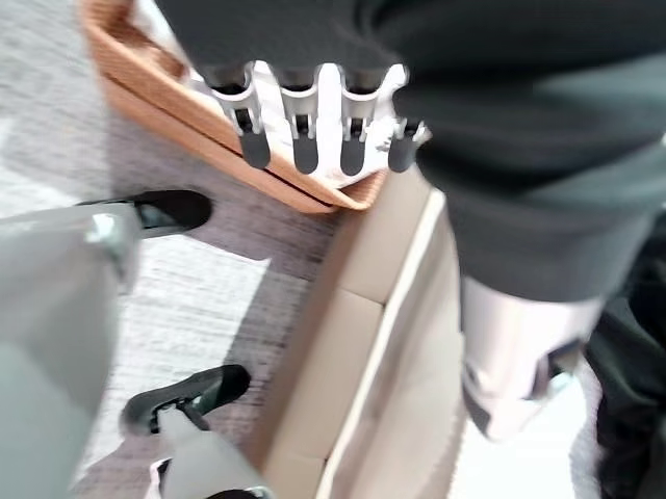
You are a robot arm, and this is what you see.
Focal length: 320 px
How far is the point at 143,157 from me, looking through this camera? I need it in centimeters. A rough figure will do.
48 centimeters.

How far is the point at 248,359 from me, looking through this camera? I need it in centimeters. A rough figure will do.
58 centimeters.

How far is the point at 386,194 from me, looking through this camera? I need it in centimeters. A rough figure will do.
41 centimeters.

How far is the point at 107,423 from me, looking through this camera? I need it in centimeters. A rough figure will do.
51 centimeters.

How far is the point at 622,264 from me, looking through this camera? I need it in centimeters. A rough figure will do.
8 centimeters.

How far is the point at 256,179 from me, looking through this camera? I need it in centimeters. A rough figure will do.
50 centimeters.

